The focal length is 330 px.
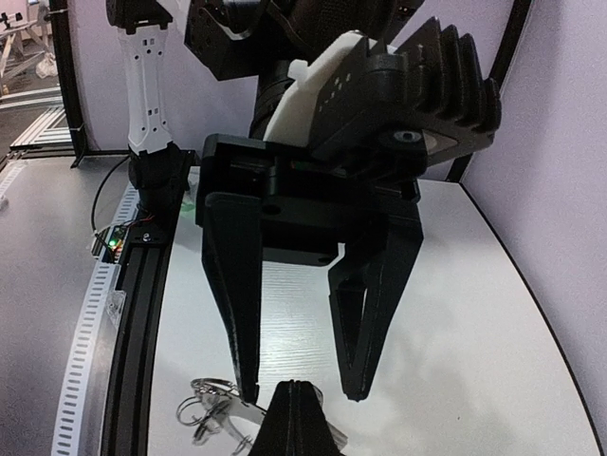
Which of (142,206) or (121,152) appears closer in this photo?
(142,206)

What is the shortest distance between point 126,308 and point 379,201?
0.426 metres

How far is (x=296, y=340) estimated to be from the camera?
0.437 metres

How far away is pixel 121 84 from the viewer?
59.7 cm

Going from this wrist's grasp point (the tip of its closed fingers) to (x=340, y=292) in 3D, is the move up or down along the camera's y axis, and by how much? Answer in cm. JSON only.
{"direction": "up", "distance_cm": 1.9}

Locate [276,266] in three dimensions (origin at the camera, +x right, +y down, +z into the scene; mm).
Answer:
(-30, 61, 529)

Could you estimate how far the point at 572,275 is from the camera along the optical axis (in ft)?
1.552

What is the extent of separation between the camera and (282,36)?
0.584ft

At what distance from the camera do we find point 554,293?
517 mm

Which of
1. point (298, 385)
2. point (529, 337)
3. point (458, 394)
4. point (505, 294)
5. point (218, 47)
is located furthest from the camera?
point (505, 294)

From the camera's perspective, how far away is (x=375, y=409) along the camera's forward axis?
14.61 inches

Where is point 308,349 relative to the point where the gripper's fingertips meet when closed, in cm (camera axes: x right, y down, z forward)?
(1.9, 11.4, 33.6)

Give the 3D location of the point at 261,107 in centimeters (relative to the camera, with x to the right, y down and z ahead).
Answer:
(-1.9, -6.7, 17.2)

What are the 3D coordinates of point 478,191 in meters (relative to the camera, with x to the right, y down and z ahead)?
(0.501, -0.102, 0.788)

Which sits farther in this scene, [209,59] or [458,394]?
[458,394]

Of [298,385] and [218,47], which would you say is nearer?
[298,385]

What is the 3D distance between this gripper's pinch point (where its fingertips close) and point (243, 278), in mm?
44

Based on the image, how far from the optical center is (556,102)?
500mm

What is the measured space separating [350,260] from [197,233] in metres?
0.447

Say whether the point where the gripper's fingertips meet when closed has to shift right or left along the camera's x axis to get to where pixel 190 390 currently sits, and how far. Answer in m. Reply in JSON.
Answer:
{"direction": "left", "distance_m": 0.133}

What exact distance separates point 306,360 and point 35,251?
1.675 feet

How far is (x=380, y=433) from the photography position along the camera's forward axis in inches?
13.68

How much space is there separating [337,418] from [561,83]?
29.73 inches

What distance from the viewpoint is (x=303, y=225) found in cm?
15.3

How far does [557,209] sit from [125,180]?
924mm

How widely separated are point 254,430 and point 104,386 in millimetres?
202

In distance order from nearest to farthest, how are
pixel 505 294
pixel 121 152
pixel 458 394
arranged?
pixel 458 394
pixel 505 294
pixel 121 152
